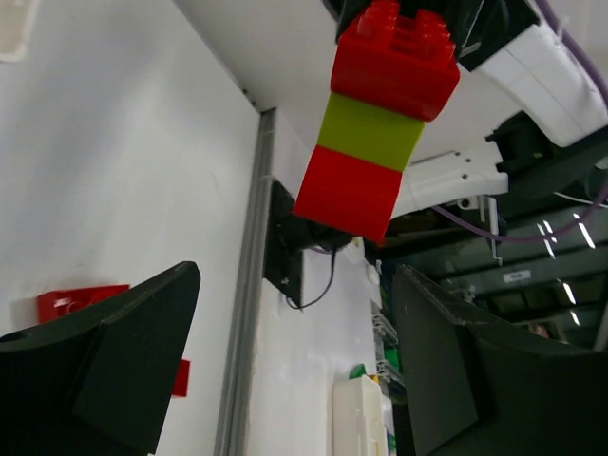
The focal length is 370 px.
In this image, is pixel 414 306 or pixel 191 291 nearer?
pixel 414 306

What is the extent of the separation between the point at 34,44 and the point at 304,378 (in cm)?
51.3

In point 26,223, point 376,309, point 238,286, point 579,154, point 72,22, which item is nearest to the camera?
point 26,223

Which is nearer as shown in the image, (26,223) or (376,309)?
(26,223)

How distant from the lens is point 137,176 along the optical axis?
14.94 inches

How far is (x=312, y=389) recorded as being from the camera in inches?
22.77

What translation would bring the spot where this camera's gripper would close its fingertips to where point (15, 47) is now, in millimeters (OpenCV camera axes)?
(-152, -118, 53)

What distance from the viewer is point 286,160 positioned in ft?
2.37

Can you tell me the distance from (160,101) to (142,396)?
1.366ft

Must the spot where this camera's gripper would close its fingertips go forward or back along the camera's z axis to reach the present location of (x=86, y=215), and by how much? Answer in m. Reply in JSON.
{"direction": "forward", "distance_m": 0.166}

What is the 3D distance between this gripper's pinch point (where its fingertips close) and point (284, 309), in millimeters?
429

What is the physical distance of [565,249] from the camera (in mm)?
4081

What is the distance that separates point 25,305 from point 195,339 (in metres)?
0.17

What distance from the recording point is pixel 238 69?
679 mm

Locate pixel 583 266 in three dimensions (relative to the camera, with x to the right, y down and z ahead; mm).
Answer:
(3062, 384, 4039)

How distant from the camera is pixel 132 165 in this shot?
0.38 m

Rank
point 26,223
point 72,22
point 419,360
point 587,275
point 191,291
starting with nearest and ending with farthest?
point 419,360
point 191,291
point 26,223
point 72,22
point 587,275

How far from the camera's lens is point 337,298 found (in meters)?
0.78

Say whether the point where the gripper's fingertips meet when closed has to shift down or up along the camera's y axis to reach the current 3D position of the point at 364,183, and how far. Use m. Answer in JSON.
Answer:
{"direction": "up", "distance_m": 0.032}

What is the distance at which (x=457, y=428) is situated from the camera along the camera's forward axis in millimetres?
79

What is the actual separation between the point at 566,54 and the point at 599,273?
477.1cm

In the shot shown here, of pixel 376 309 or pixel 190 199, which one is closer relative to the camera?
pixel 190 199

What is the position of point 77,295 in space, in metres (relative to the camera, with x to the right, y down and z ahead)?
(-0.164, 0.047, 0.268)

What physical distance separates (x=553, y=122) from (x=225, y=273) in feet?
1.29

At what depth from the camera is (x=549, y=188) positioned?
42.7 cm

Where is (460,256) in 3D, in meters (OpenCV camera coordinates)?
(1.854, 0.293, 4.415)

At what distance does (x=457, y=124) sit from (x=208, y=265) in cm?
62.4
